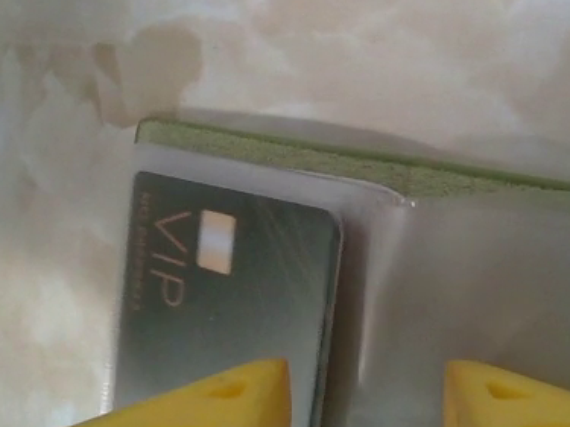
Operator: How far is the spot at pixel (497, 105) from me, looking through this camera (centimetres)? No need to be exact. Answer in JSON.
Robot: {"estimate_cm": 9}
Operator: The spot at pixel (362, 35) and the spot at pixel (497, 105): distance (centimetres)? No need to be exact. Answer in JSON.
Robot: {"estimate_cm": 3}
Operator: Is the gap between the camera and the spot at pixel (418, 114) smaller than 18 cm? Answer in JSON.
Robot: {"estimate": true}
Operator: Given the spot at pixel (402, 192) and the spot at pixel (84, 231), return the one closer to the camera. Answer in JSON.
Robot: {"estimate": "spot at pixel (402, 192)"}
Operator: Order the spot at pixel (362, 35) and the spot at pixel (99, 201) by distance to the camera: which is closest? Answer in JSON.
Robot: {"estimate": "spot at pixel (362, 35)"}
